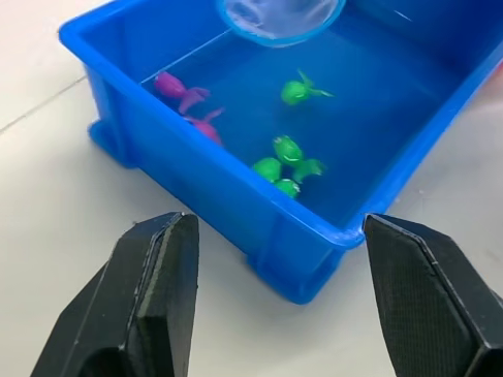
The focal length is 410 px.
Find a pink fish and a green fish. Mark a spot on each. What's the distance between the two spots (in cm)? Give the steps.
Pink fish: pixel (166, 83), depth: about 26.5 cm
Green fish: pixel (288, 150), depth: about 25.4 cm
Gap across the image: about 9.2 cm
Depth gap = 26.5 - 25.4 = 1.1 cm
Total distance = sqrt(gap across the image^2 + depth gap^2) = sqrt(9.2^2 + 1.1^2) = 9.3 cm
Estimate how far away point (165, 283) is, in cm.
6.3
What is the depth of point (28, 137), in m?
0.27
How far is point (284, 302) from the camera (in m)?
0.23
